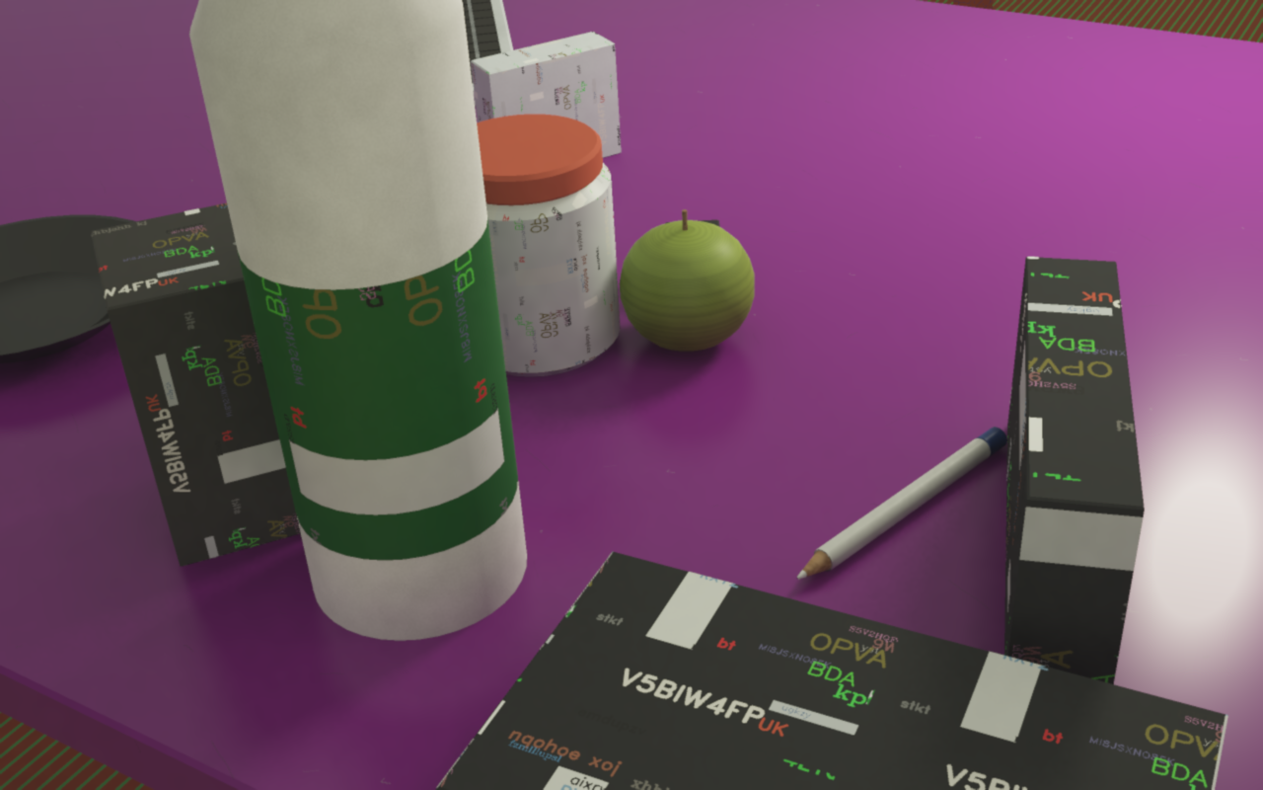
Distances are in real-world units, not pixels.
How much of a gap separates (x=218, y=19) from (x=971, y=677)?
317 millimetres

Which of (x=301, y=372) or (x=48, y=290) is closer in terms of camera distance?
(x=301, y=372)

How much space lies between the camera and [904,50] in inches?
42.22

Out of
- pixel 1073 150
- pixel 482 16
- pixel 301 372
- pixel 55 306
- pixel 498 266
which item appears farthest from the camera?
pixel 482 16

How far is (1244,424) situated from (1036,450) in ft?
0.68

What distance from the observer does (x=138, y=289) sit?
0.55 m

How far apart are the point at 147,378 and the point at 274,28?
0.18m

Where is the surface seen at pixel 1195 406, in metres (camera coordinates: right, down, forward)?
(0.260, 0.005, 0.668)

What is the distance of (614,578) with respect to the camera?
0.53m

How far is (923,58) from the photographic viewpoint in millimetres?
1057

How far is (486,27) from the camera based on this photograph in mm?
1114

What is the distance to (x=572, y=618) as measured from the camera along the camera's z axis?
1.672ft

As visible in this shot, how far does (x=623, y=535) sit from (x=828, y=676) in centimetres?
15.2

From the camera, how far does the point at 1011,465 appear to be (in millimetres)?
594

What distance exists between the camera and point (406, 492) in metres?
0.53

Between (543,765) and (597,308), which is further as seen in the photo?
(597,308)

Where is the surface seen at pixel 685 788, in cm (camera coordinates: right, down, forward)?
(1.6, 12.0, 44.2)
